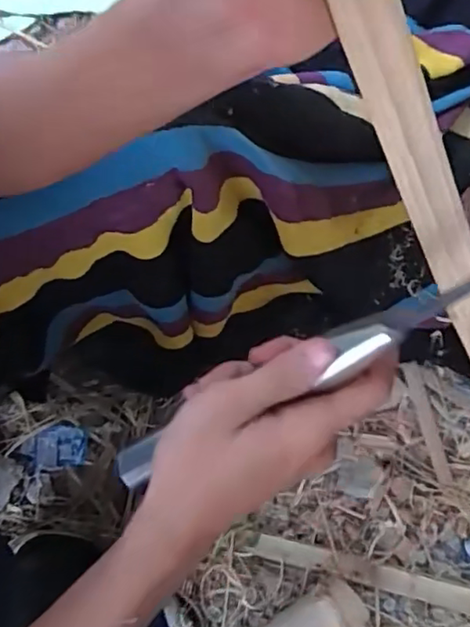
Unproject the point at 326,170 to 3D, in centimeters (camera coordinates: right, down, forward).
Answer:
(10.2, -15.9, 67.5)

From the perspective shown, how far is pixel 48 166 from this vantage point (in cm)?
33.2

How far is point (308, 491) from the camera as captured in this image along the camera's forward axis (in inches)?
31.51

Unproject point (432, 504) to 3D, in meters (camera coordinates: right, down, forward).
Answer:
(0.267, 0.258, 0.805)

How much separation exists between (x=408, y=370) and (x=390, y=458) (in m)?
0.125

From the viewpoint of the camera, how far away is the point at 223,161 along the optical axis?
0.460m

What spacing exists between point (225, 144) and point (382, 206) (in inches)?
16.48

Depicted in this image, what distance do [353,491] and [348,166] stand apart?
42.0 cm

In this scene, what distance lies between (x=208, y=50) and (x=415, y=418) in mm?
706

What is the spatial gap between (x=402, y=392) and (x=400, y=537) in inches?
7.60

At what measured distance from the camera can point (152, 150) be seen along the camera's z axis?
1.282 feet

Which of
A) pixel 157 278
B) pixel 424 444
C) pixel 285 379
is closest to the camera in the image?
pixel 285 379

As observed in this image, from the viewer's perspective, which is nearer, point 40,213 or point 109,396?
point 40,213

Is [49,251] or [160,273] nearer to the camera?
[49,251]

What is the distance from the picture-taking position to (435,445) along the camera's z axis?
824 mm

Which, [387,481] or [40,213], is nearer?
[40,213]

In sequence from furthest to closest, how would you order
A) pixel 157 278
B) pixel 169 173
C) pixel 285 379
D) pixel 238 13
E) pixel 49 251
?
pixel 157 278 → pixel 49 251 → pixel 169 173 → pixel 285 379 → pixel 238 13

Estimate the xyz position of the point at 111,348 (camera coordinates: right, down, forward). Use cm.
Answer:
(-17.1, 4.9, 85.6)

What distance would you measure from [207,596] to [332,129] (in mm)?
582

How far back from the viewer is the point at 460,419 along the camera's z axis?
82.2 centimetres

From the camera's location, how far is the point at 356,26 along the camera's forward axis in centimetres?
21.8

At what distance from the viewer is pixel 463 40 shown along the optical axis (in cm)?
83.5

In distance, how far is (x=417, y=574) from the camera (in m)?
0.778
